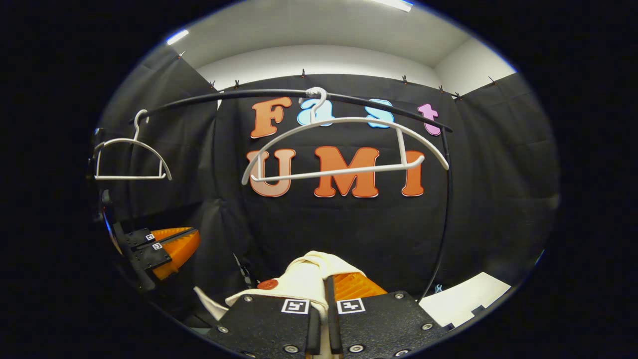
the point at column 321, row 135 distance from lens ... 95.4 cm.
range to the point at column 337, row 139 ... 95.0 cm.
depth at the point at column 210, row 168 ... 82.2 cm.
